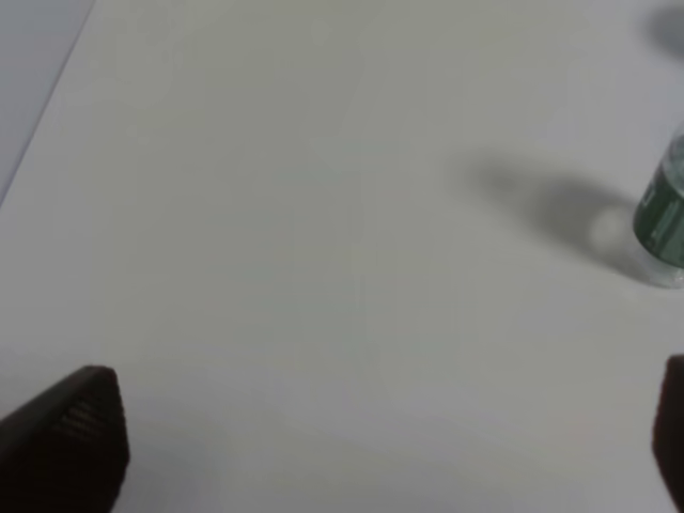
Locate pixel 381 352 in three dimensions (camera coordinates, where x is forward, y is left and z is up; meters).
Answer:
(0.413, -0.025, -0.063)

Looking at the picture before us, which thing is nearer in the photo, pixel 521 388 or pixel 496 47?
pixel 521 388

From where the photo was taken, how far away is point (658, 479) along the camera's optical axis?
1.174 ft

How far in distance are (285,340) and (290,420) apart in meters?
0.053

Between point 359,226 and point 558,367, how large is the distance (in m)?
0.164

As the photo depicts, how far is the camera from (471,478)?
0.367 meters

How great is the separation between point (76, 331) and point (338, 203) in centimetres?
20.0

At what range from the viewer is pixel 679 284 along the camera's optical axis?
1.369ft

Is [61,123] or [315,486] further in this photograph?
[61,123]

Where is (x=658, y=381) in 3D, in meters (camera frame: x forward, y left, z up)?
(0.390, -0.189, -0.076)

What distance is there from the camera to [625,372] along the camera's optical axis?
0.395 m

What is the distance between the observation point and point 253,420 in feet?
1.295

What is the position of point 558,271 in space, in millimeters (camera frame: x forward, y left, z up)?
(435, -145, -13)

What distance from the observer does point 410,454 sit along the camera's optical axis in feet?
1.237

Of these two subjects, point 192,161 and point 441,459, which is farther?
point 192,161

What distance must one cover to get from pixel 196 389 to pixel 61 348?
9.8cm

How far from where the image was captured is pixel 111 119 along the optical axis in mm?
545

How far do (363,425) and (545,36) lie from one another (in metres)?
0.374

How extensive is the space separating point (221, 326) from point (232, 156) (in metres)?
0.149

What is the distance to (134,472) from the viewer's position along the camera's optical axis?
0.382m

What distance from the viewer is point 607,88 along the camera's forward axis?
20.64 inches
